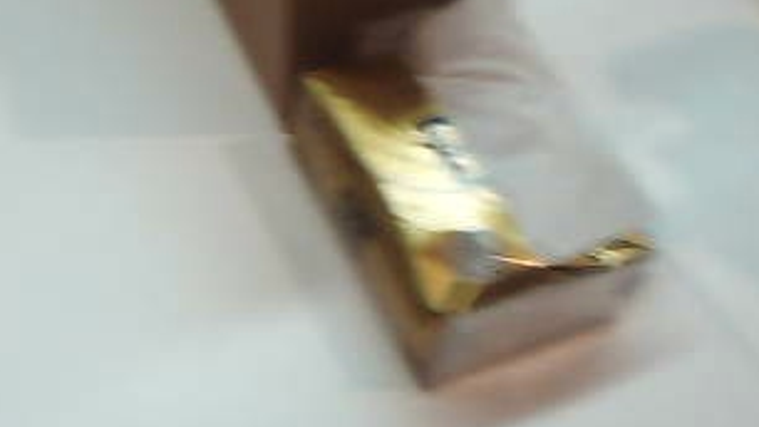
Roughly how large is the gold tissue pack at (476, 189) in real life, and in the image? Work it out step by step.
Physical span ≈ 14.3 cm
Endpoints: (399, 47), (557, 337)
Apparent span = √((557 − 399)² + (337 − 47)²) = 330 px
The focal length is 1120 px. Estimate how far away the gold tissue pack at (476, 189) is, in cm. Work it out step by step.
Depth = focal length × physical span / apparent span = 1120 × 14.3 / 330 = 48.5 cm
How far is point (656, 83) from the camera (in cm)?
58.9
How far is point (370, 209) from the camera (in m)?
0.48
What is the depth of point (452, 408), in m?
0.47
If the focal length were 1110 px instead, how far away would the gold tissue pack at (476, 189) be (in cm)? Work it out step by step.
Depth = focal length × physical span / apparent span = 1110 × 14.3 / 330 = 48.1 cm
